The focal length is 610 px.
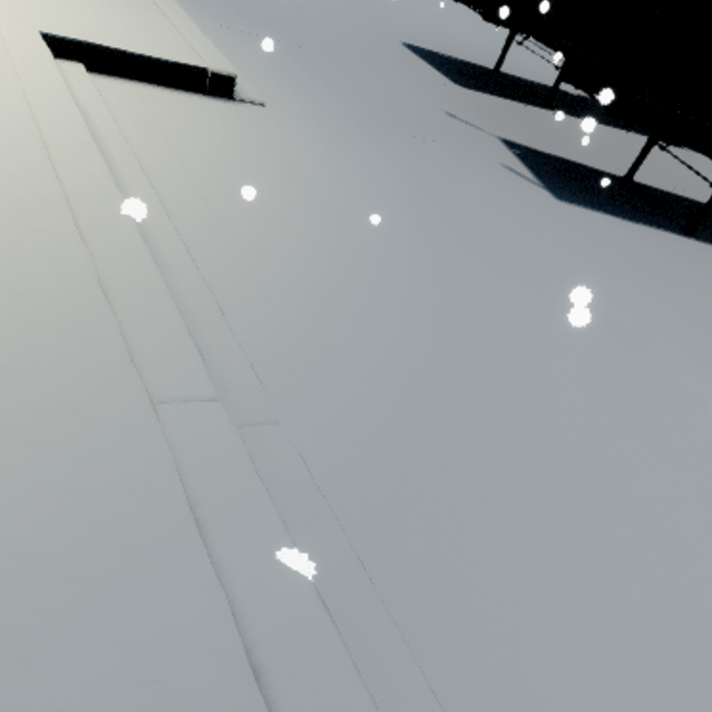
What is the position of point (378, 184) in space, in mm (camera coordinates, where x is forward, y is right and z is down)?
(6901, 211, -1752)

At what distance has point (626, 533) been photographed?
145 inches

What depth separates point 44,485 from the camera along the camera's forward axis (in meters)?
2.22

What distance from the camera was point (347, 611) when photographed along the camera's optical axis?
2.45 metres

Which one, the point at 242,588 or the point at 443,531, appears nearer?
the point at 242,588

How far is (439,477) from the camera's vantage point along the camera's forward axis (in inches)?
137

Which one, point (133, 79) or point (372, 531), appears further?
point (133, 79)

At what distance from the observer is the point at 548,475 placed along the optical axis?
386 cm

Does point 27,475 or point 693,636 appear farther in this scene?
point 693,636

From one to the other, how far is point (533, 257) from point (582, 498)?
3.62m

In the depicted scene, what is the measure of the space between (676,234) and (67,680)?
33.7ft

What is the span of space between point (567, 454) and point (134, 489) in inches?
114

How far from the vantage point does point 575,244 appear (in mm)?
7741

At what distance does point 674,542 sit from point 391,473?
1912 mm

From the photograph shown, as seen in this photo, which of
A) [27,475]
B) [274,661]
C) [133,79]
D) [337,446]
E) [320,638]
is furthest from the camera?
[133,79]

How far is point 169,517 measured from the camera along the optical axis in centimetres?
231

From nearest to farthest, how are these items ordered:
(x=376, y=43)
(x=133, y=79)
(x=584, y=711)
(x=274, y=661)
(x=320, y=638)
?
(x=274, y=661) < (x=320, y=638) < (x=584, y=711) < (x=133, y=79) < (x=376, y=43)

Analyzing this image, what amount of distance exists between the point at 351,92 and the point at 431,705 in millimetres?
8790

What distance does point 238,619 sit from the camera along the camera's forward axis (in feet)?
6.70

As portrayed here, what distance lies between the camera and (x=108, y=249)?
11.7 ft

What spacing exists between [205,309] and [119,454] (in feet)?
5.02

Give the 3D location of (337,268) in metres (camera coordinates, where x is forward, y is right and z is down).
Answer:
(5.06, -0.16, -0.66)

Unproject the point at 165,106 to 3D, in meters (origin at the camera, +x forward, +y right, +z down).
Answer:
(6.51, -1.92, -2.43)
